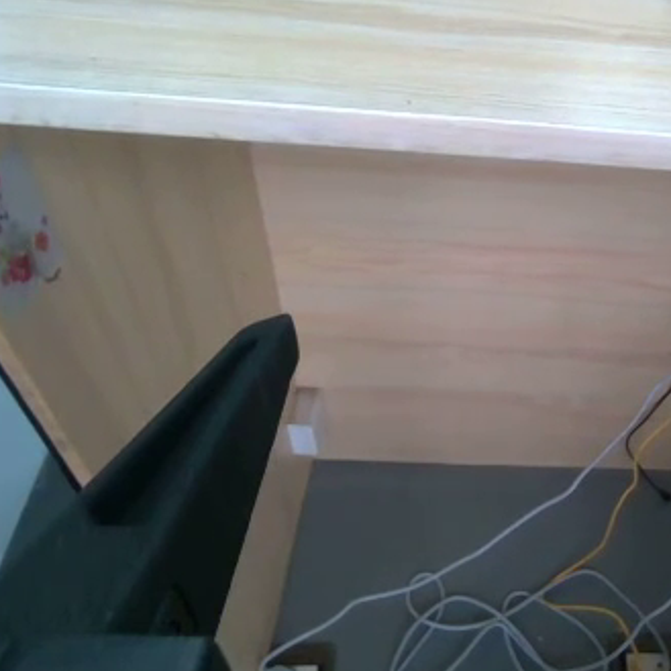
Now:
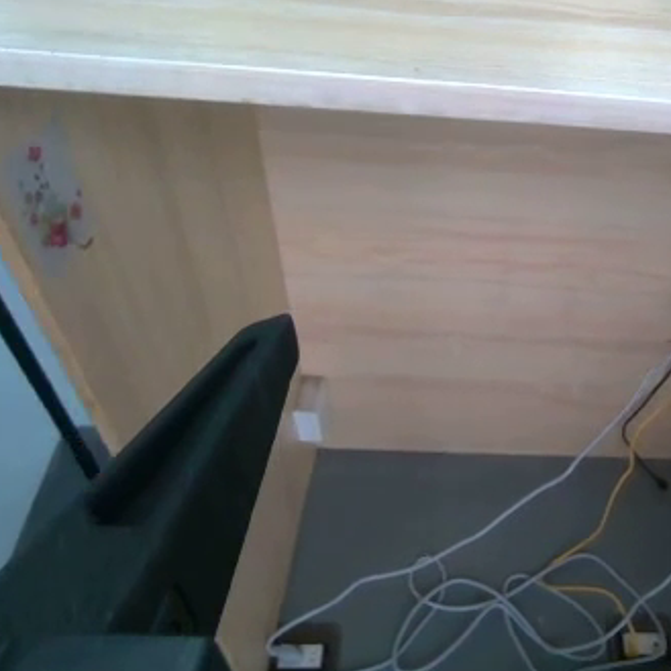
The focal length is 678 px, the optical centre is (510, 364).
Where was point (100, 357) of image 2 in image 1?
[72, 395]
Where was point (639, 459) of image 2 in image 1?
[643, 472]
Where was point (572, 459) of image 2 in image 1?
[575, 473]
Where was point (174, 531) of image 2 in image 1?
on the gripper
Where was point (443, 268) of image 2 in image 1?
[442, 279]
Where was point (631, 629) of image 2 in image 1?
[634, 649]
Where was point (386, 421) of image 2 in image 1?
[384, 432]
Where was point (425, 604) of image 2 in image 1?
[422, 623]
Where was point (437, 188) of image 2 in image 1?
[436, 198]
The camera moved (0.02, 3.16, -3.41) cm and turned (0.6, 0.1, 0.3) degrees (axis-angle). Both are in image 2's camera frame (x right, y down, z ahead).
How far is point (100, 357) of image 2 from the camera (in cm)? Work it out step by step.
In image 1: (72, 395)
Lens distortion: small
Without the rotation = (72, 395) rotated by (-0.6, -0.1, -0.3) degrees = (70, 404)
Disparity in y = 404 − 357 = 47 px
Pixels from centre = 404 − 364 = 40 px
Depth = (focal length × move down − pixels from centre × move ahead) / disparity = (678 × 3.16 − 40 × (-3.41)) / 47 = (2142.48 − (-136.4)) / 47 = 2278.88 / 47 = 48.5 cm
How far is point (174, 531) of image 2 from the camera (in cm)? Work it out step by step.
In image 1: it moves with the camera, so can't triangulate
Depth ≈ 8.4 cm
